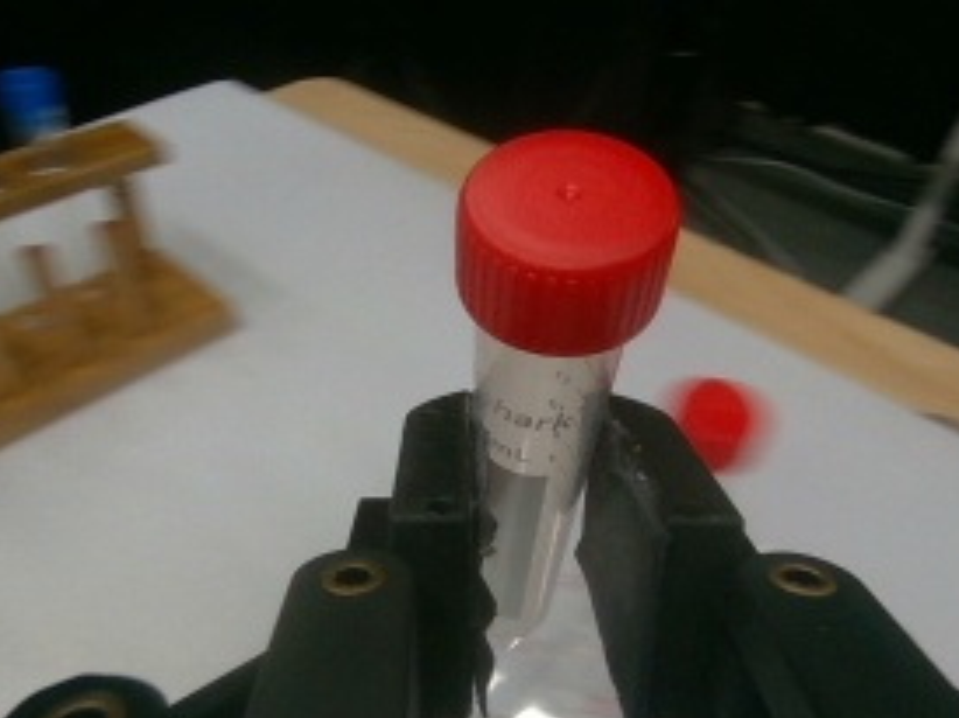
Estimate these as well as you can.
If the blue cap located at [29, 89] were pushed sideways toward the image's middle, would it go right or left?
right

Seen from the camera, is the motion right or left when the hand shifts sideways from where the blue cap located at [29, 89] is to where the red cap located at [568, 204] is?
right

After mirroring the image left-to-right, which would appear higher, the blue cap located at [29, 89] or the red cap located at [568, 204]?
the blue cap

